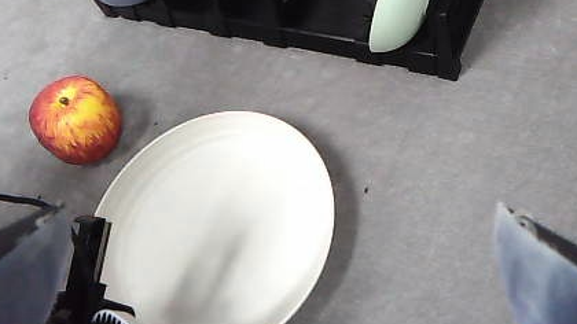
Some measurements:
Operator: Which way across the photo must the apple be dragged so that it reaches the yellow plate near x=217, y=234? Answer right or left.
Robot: right
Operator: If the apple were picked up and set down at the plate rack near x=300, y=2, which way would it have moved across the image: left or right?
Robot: right
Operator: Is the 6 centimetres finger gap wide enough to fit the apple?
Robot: nope
